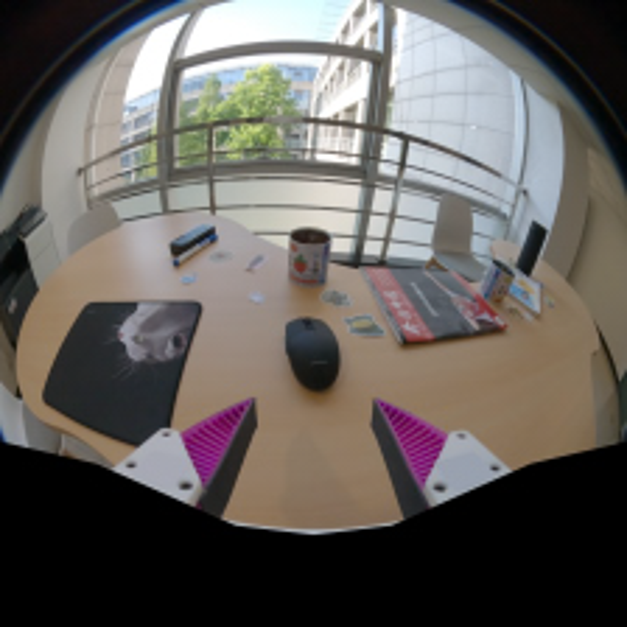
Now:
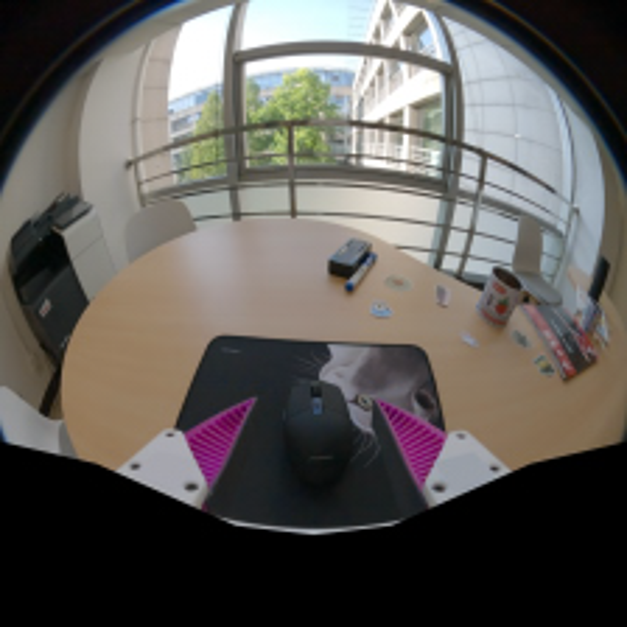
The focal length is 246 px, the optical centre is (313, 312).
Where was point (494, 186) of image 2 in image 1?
[420, 169]
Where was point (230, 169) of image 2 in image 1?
[161, 170]
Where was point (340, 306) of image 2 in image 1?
[165, 277]
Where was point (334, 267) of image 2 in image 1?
[173, 248]
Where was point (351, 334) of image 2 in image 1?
[157, 296]
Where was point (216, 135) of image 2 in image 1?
[151, 140]
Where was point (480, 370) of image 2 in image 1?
[251, 323]
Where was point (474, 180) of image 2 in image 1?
[394, 164]
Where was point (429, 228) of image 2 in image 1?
[350, 214]
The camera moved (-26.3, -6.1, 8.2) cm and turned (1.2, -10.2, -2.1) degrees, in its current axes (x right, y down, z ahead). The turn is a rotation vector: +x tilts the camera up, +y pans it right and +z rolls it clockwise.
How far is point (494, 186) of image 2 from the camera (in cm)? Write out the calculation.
Same point in image 1: (420, 169)
Lens distortion: too large to triangulate
Depth by eye: about 119.7 cm
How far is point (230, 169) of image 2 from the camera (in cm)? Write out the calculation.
Same point in image 1: (161, 170)
Lens distortion: too large to triangulate
Depth by eye: about 142.3 cm
